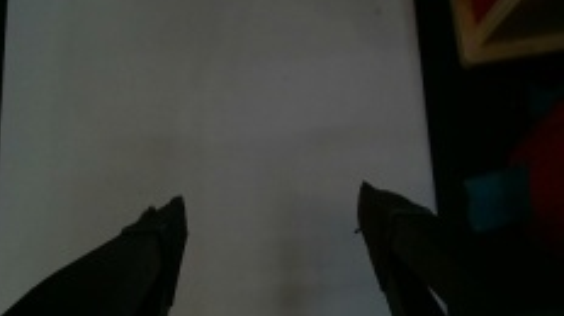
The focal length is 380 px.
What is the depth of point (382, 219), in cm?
12.4
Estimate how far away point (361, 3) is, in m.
0.23
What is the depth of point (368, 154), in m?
0.21
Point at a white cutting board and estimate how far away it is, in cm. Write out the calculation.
Pixel: (249, 57)
Edge pixels: (1, 167), (429, 167)
Apparent size = 429 − 1 = 428 px
Actual size ≈ 25.2 cm
Distance = focal length × actual size / apparent size = 380 × 25.2 / 428 = 22.4 cm
